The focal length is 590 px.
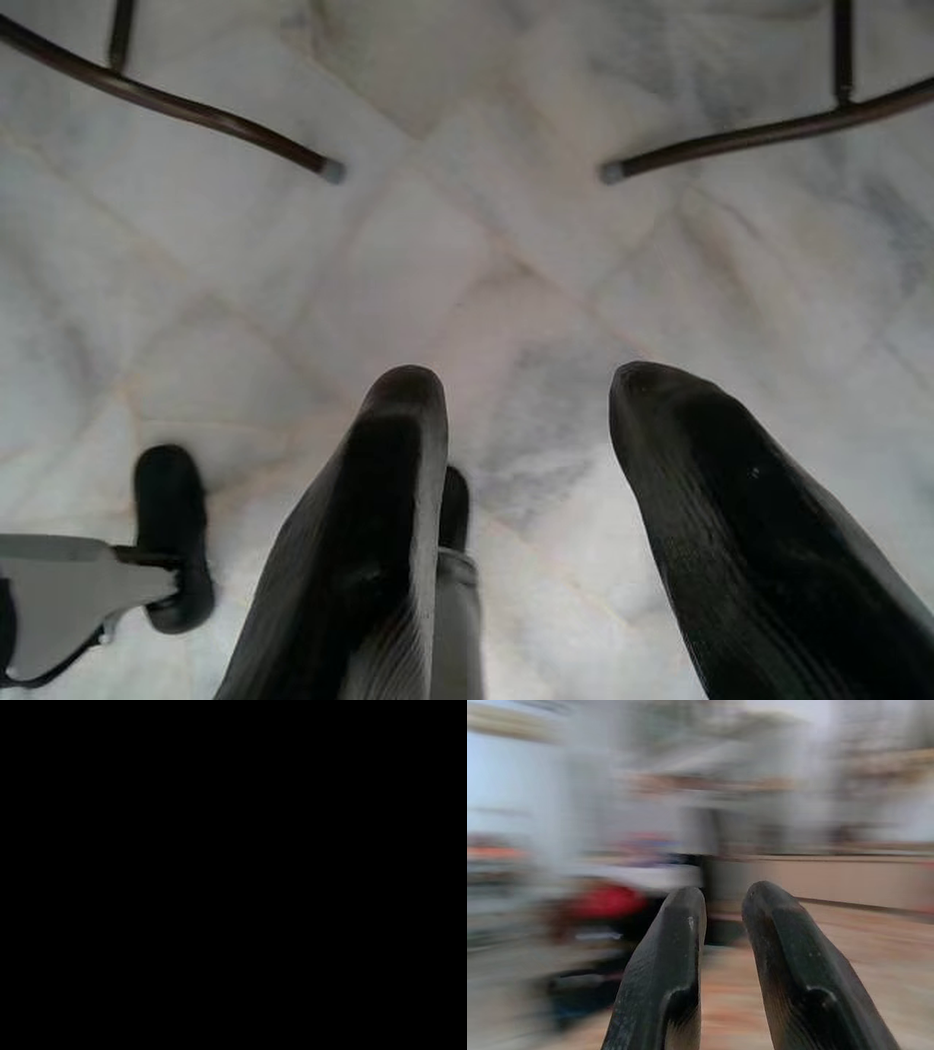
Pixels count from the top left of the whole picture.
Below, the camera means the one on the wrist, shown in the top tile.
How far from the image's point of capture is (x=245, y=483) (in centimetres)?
65.9

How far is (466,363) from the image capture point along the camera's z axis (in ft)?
2.22

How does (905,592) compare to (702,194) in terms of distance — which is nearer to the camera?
(905,592)

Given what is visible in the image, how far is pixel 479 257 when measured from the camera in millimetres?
693

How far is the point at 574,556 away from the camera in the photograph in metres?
0.66

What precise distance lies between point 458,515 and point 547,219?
355 mm

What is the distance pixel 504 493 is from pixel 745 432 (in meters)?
0.61

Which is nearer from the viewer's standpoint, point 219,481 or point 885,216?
point 219,481

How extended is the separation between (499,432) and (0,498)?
21.91 inches

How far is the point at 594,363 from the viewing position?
0.68 meters

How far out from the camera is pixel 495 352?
2.232 feet

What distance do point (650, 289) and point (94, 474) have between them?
665mm

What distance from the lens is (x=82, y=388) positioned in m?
0.67

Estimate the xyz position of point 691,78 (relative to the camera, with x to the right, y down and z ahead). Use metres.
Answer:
(0.286, -0.346, 0.757)

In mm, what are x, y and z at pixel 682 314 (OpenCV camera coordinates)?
(250, -38, 693)

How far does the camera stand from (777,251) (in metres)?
0.71

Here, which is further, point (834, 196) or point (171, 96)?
point (834, 196)

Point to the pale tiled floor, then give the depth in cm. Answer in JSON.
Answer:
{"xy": [482, 248], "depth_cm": 69.5}
